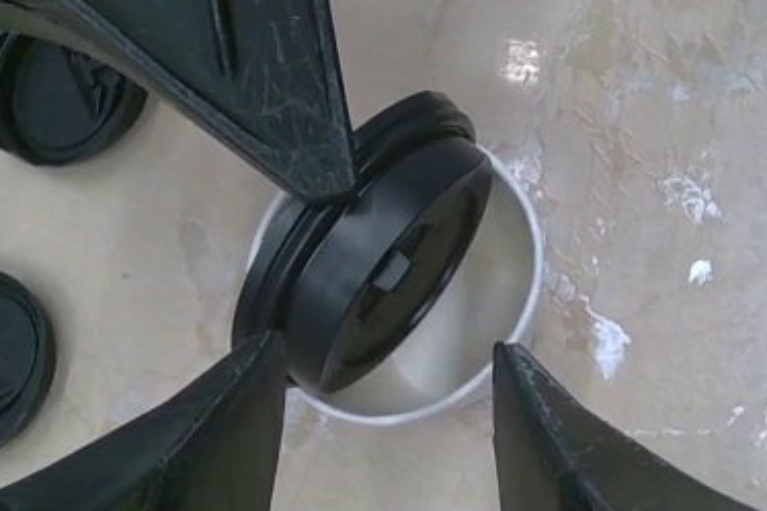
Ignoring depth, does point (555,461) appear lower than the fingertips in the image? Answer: yes
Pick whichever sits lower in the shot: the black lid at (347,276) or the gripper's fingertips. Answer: the gripper's fingertips
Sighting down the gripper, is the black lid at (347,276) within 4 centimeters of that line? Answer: yes
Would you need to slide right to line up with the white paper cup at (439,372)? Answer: yes
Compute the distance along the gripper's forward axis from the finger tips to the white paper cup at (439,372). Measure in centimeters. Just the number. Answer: 9.7
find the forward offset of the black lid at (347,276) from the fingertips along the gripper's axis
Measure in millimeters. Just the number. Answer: 32
